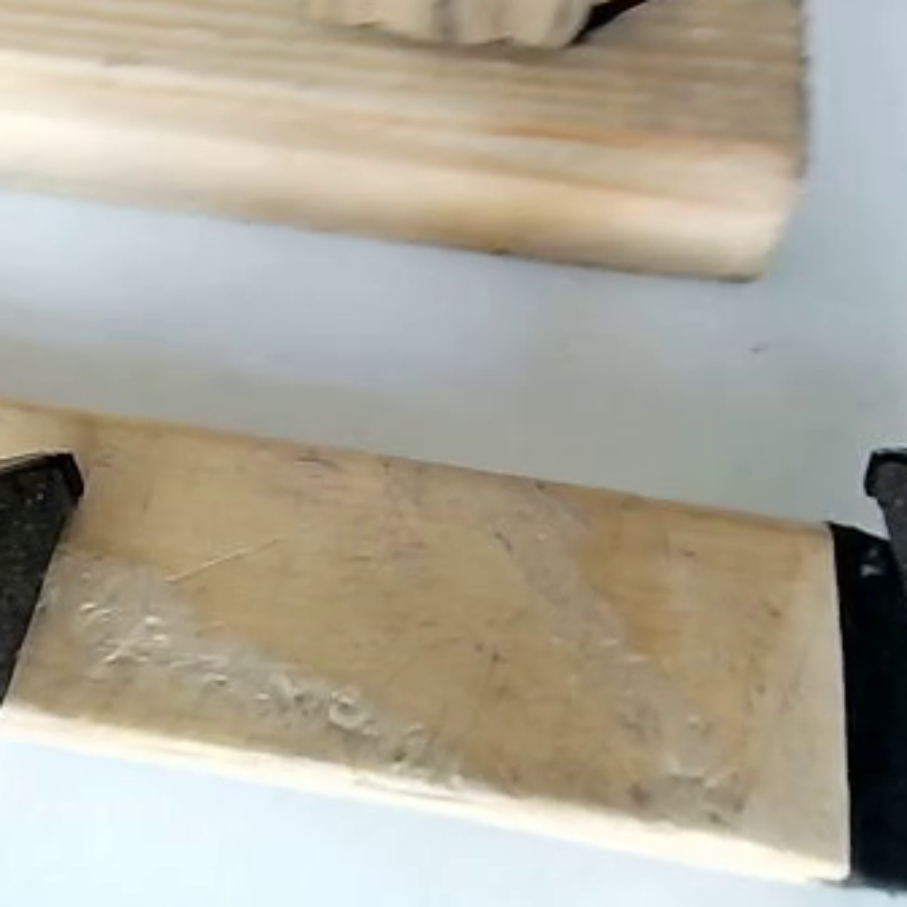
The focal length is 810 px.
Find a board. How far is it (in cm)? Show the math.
Pixel: (581, 665)
Opposite edges: (178, 760), (229, 437)
Size in pixels = √((229 - 178)² + (760 - 437)²) = 327 px
True size ≈ 3.5 cm
Depth = focal length × true size / size in pixels = 810 × 3.5 / 327 = 8.7 cm
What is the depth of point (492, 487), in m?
0.09
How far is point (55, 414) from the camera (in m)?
0.10
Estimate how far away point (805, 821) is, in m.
0.08
